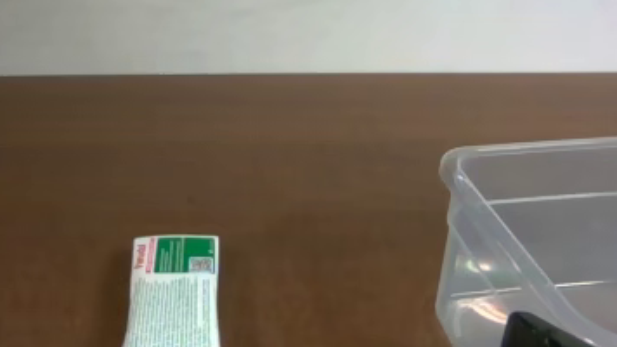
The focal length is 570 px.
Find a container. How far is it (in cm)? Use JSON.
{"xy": [616, 233], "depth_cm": 32.2}
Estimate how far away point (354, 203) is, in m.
0.414
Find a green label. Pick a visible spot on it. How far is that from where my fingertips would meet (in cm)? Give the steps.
Where the fingertips would meet: pixel (224, 346), depth: about 9.5 cm
Green label: pixel (184, 252), depth: about 32.2 cm
Forward = object depth - fingertip depth = 32.2 - 9.5 = 22.7 cm
Right of the fingertips: about -2.5 cm
Down from the fingertips: about 2.6 cm
Distance = sqrt(forward^2 + right^2 + down^2) = sqrt(22.7^2 + (-2.5)^2 + 2.6^2) = 23.0 cm
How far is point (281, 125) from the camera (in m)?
0.520
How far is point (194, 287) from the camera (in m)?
0.299
